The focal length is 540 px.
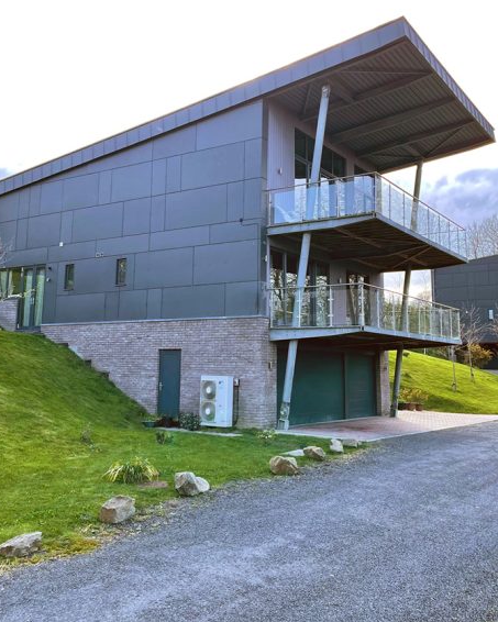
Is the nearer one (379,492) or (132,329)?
(379,492)

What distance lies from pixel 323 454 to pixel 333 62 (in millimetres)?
10463

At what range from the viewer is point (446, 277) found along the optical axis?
169ft

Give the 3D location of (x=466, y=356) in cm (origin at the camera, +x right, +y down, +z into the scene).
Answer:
(1594, 331, 4013)

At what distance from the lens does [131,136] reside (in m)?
19.2

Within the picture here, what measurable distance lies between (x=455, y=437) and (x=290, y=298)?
19.6ft

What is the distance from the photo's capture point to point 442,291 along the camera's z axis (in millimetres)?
51764

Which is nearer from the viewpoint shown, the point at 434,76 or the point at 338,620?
the point at 338,620

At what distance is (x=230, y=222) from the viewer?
54.3 ft

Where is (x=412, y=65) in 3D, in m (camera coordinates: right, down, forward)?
(4.65, -6.97, 15.13)

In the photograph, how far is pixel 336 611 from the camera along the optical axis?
171 inches

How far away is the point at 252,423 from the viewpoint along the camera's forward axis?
611 inches

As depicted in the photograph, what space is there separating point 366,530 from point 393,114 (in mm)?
15430

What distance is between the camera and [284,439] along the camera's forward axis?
1353cm

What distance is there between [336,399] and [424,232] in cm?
668

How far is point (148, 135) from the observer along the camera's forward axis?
18.7 meters

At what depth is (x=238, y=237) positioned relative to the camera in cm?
1637

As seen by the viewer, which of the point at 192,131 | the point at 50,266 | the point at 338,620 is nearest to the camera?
the point at 338,620

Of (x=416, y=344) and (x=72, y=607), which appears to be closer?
(x=72, y=607)

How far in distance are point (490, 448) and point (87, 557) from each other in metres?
10.8

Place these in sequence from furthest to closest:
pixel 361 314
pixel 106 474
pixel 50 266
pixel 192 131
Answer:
1. pixel 50 266
2. pixel 192 131
3. pixel 361 314
4. pixel 106 474

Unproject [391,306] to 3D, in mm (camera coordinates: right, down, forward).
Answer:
(4342, -163, 16541)

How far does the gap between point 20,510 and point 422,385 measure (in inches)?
977
